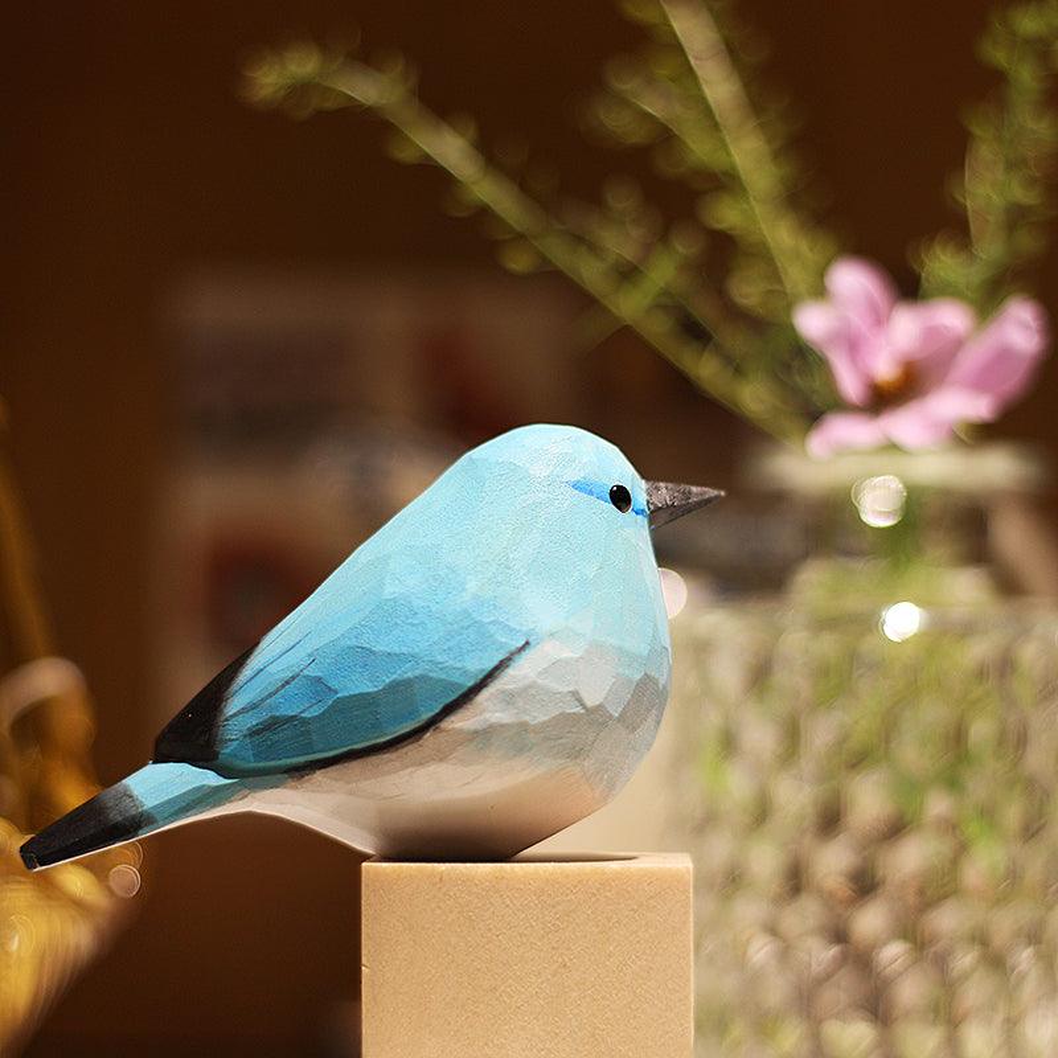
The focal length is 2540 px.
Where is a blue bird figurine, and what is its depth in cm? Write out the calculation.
Position in the image: (439, 669)
Edges: (27, 865), (720, 495)
Size in the image = sqrt((720 - 27)**2 + (865 - 495)**2) = 786 px
Real size ~ 10.7 cm
Depth = focal length * real size / size in the image = 2540 * 10.7 / 786 = 34.6 cm
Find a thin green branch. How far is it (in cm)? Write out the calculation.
Position in the image: (524, 224)
Edges: (270, 57), (802, 430)
Size in the image = sqrt((802 - 270)**2 + (430 - 57)**2) = 650 px
Real size ~ 12.1 cm
Depth = focal length * real size / size in the image = 2540 * 12.1 / 650 = 47.3 cm
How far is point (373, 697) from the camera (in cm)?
33.9
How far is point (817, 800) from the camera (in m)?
0.437
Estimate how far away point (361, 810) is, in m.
0.350
